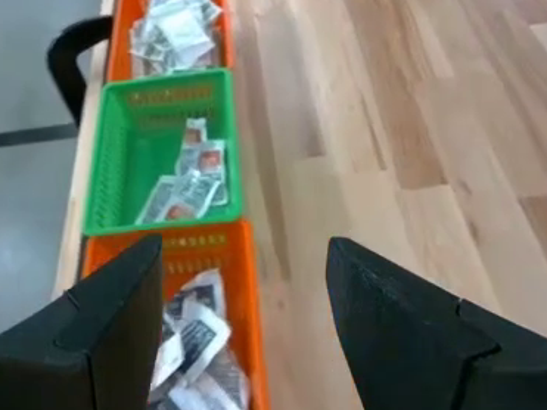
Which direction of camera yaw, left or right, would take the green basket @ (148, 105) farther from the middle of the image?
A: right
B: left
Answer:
A
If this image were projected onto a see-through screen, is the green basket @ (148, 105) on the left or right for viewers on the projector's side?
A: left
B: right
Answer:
A
